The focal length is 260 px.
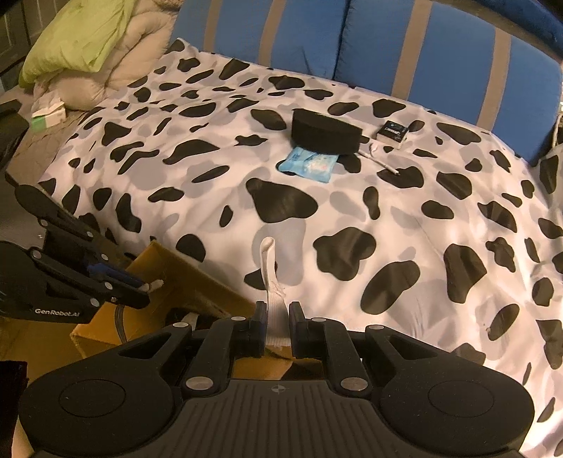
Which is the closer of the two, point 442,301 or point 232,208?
point 442,301

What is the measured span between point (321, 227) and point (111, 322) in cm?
28.7

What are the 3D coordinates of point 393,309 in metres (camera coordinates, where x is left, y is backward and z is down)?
(-0.122, -0.255, 0.067)

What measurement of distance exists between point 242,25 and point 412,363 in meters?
0.854

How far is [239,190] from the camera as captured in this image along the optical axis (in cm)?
35.7

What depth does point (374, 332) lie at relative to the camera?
83 mm

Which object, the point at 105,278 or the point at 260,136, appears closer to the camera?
the point at 105,278

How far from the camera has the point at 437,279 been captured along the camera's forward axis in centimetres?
26.1

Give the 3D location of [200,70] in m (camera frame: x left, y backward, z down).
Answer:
(0.239, -0.667, -0.542)

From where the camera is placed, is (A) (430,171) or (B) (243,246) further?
(A) (430,171)

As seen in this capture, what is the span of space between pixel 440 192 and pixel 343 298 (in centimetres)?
24.4

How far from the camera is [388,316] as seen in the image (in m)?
0.255

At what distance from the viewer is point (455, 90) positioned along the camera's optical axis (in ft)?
1.375

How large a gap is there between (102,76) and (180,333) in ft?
2.858

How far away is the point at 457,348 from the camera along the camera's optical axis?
0.219 metres

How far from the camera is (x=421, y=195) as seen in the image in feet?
1.136

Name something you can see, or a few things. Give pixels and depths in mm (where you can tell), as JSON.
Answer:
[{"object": "white strap", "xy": [269, 278]}, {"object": "bed", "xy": [422, 218], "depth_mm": 317}]

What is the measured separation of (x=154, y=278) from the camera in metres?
0.312
